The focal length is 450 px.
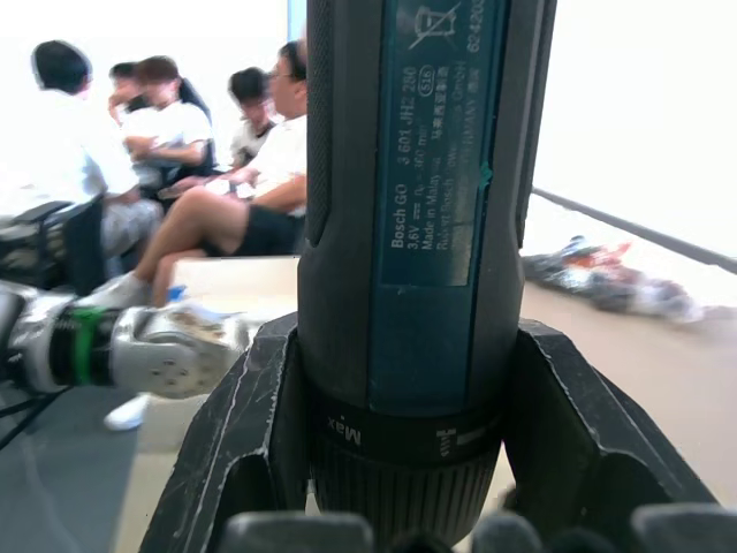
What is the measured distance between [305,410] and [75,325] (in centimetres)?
29.4

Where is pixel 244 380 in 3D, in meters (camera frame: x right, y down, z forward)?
(-0.019, 0.016, 0.067)

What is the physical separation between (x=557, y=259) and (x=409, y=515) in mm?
681

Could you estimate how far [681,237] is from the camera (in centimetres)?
81.6

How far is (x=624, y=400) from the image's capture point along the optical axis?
61 millimetres

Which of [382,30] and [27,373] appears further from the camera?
[27,373]

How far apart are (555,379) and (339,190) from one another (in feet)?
0.134

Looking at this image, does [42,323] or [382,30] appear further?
[42,323]

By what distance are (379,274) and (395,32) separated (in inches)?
1.22

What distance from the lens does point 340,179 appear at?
62 mm

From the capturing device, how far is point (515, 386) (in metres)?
0.078

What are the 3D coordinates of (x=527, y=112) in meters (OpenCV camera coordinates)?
(0.021, -0.021, 0.061)

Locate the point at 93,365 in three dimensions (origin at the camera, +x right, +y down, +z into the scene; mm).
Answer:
(-185, 64, 302)

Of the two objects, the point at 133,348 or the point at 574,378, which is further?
the point at 133,348

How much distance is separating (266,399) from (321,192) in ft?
0.098

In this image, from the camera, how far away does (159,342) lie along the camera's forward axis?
0.304 metres

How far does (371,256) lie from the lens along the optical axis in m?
0.063

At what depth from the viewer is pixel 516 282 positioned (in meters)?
0.068

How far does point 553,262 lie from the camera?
2.265 ft

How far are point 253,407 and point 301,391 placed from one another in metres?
0.016

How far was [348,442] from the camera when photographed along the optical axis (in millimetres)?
73
